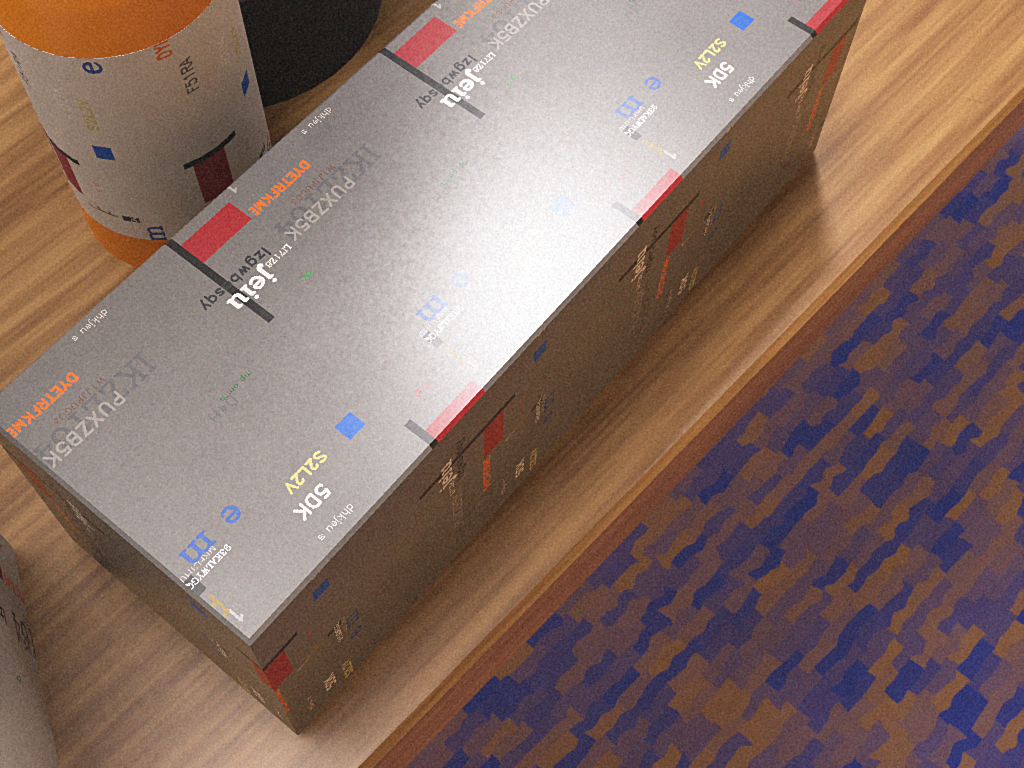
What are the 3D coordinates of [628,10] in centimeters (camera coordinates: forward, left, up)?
(29.8, -2.5, 8.1)

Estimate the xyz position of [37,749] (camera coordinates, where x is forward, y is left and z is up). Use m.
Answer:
(0.274, 0.095, -0.073)

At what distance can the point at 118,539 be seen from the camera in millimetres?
248

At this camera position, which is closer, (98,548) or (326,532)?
(326,532)

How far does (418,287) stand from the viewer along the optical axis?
0.869 feet

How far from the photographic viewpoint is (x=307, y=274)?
26.6 cm

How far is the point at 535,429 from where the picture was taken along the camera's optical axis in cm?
30.1

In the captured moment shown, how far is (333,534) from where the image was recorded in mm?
241

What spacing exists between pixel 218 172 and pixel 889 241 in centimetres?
17.3

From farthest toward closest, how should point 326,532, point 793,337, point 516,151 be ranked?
point 793,337 → point 516,151 → point 326,532

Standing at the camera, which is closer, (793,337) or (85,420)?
(85,420)

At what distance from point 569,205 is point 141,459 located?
0.096 m

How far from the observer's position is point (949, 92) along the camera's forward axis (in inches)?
14.74

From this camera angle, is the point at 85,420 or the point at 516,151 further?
the point at 516,151

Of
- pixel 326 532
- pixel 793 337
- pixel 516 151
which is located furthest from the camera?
pixel 793 337

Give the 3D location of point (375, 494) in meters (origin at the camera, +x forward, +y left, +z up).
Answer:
(0.245, 0.024, -0.020)

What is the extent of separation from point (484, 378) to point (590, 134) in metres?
0.061

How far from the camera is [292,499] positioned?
0.244m

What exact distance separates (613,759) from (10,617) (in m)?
0.719

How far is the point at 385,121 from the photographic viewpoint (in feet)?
0.930

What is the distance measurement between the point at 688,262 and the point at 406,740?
0.417 feet

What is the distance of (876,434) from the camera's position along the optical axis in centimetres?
106.8

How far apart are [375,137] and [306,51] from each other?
3.52 inches
